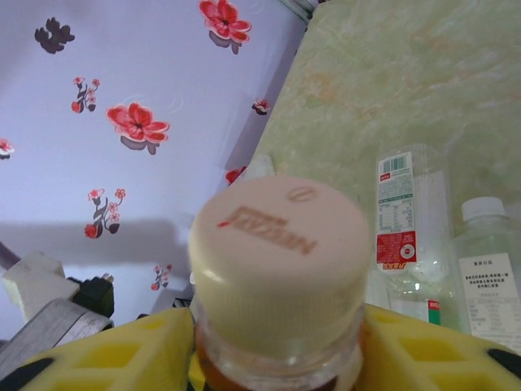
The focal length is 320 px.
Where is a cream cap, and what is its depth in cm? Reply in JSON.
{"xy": [281, 252], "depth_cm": 5.7}
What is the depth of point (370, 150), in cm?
42.4
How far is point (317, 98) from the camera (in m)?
0.554
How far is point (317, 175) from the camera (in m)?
0.494
